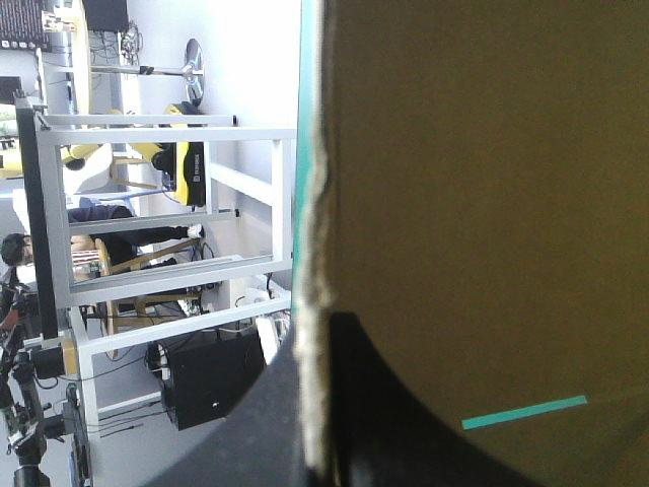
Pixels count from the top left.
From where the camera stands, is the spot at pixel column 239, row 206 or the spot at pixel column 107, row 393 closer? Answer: spot at pixel column 107, row 393
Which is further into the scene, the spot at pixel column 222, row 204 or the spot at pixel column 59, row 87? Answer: spot at pixel column 59, row 87
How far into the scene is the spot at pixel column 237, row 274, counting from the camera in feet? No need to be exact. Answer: 7
